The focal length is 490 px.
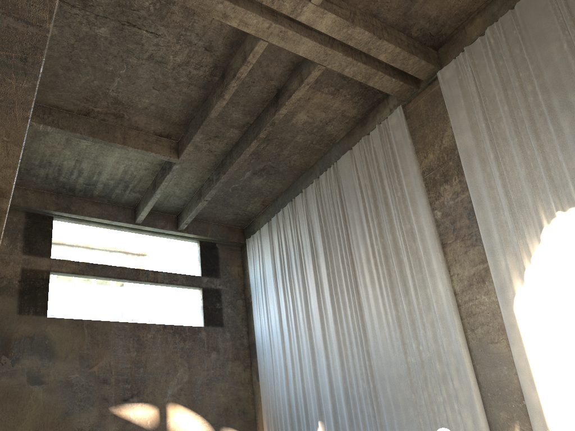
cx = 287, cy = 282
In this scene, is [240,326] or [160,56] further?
[240,326]

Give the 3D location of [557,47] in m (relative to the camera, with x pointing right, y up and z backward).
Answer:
(4.68, 4.08, -8.56)

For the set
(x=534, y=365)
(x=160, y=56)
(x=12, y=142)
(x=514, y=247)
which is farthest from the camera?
(x=160, y=56)

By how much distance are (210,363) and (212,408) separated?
1390mm

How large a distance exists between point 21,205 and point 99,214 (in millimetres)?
2126

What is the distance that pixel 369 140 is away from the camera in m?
12.5

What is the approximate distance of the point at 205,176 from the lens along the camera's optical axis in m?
14.7

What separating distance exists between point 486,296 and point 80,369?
10.6m

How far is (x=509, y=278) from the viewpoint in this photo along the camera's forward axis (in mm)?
8816

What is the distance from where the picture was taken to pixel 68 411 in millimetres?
13043

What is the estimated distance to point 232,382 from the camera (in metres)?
16.0

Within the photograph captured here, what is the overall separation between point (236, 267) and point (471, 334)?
32.3 feet

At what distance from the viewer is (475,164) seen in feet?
31.9

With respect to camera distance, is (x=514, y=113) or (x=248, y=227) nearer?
(x=514, y=113)

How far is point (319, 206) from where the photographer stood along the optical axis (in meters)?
14.1

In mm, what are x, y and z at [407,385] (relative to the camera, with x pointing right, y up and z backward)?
(2587, -2227, -10597)

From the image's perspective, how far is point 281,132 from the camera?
13.2m

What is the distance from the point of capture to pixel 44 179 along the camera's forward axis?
14.0 meters

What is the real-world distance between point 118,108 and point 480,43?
8088 millimetres

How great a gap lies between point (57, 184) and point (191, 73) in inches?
232

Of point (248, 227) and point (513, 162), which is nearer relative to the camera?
point (513, 162)

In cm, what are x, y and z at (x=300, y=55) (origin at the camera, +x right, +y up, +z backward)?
(27, 464, -1008)

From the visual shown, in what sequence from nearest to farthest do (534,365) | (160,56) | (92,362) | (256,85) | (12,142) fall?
(12,142)
(534,365)
(160,56)
(256,85)
(92,362)
